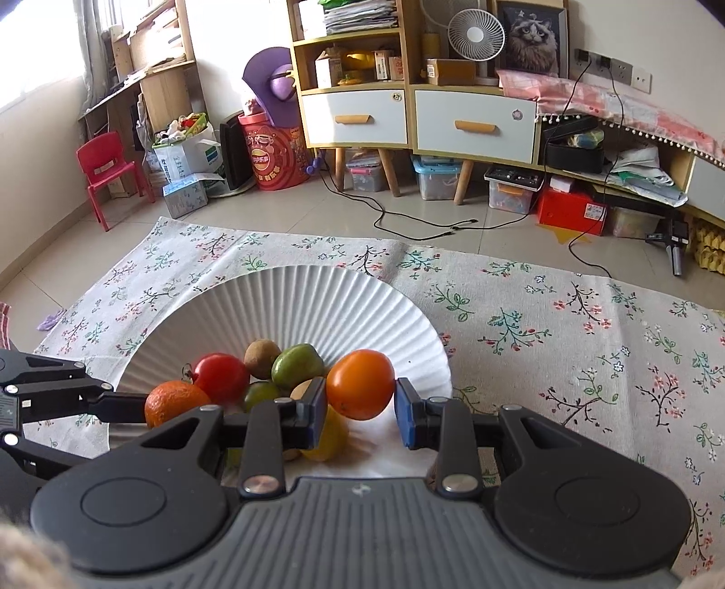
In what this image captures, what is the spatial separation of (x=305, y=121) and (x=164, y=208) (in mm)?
898

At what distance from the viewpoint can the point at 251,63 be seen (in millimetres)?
947

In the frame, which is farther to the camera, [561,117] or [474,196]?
[474,196]

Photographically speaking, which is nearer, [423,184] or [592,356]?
[592,356]

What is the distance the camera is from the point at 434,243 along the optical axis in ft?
3.040

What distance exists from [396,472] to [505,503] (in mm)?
104

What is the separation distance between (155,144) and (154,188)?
355 millimetres

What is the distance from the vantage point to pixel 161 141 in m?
1.231

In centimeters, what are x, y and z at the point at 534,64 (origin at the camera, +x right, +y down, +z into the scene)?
(58.5, -81.7, 79.5)

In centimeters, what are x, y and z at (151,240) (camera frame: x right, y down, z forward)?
(-31.0, -10.0, 42.6)

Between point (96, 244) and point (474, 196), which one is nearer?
point (474, 196)

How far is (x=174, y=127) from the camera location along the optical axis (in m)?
1.236

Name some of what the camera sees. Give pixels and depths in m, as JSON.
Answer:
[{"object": "orange tomato", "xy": [359, 383], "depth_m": 0.137}, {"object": "white ribbed plate", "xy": [317, 289], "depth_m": 0.245}]

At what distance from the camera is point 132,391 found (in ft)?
0.595

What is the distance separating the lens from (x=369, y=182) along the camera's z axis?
1.163 metres

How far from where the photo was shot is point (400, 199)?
3.729 ft

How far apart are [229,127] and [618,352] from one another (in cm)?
138.7

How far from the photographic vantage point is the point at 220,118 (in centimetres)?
144.8
